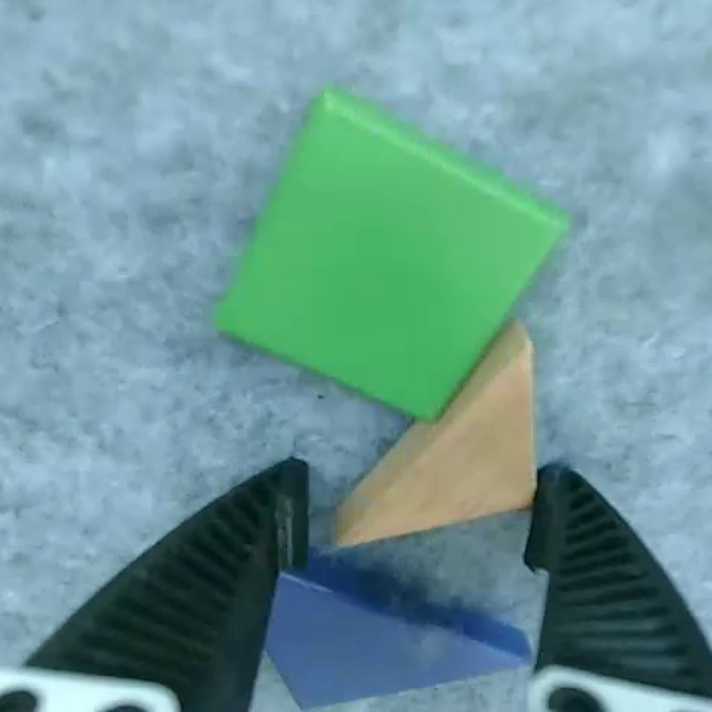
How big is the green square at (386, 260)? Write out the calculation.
Physical size: about 3.5 cm
Edges: (268, 203), (505, 318)
Apparent size = sqrt((505 - 268)^2 + (318 - 203)^2) = 263 px
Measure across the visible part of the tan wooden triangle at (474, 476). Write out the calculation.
Physical size: about 2.0 cm
Edges: (417, 423), (509, 509)
Apparent size = sqrt((509 - 417)^2 + (509 - 423)^2) = 126 px
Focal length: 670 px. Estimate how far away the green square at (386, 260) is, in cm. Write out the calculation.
Depth = focal length * physical size / apparent size = 670 * 3.5 / 263 = 8.9 cm
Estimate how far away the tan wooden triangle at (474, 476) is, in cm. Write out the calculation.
Depth = focal length * physical size / apparent size = 670 * 2.0 / 126 = 10.6 cm
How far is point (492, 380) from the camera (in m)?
0.097
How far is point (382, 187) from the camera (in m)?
0.084
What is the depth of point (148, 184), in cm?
9.5
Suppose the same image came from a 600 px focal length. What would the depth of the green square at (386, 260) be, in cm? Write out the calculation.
Depth = focal length * physical size / apparent size = 600 * 3.5 / 263 = 8.0 cm
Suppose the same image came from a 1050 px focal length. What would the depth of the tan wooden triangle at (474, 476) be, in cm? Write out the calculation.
Depth = focal length * physical size / apparent size = 1050 * 2.0 / 126 = 16.7 cm
